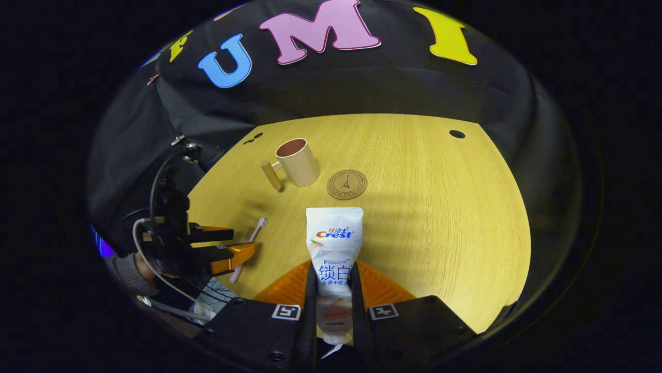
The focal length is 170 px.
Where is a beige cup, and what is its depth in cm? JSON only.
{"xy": [297, 162], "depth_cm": 34.7}
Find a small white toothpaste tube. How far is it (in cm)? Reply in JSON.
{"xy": [334, 229], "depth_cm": 14.0}
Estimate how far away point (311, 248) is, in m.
0.13
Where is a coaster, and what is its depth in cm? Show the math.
Pixel: (348, 183)
Endpoints: (327, 184), (366, 184)
Size in pixels = 366 - 327 = 39 px
Real size ≈ 8.6 cm
Depth = focal length × real size / size in pixels = 170 × 8.6 / 39 = 37.5 cm
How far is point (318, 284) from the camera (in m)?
0.11
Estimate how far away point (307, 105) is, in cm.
61.8
